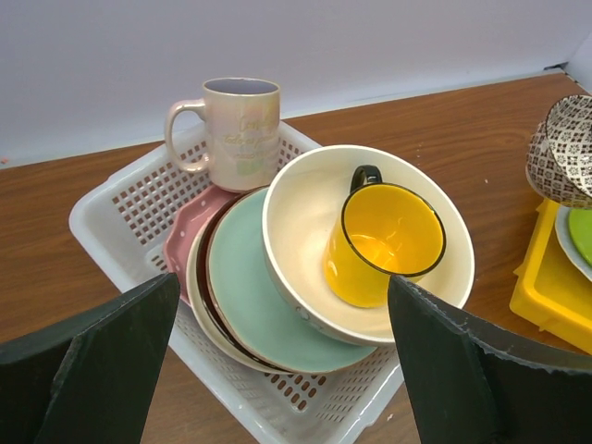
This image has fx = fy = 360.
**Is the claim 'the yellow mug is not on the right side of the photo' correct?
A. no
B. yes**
A

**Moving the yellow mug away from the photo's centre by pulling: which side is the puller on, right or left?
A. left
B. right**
B

